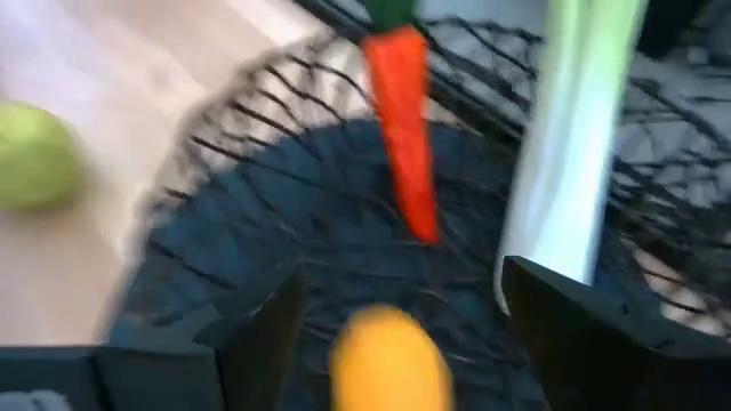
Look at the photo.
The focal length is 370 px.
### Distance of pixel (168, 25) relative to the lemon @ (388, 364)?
About 42.5 centimetres.

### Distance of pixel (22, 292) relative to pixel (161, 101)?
About 19.0 centimetres.

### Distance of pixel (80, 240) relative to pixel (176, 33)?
About 25.0 centimetres.

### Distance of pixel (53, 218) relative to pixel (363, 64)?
About 30.6 centimetres.

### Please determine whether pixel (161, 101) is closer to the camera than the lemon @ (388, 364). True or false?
False.

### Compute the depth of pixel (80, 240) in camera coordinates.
About 26.7 centimetres.

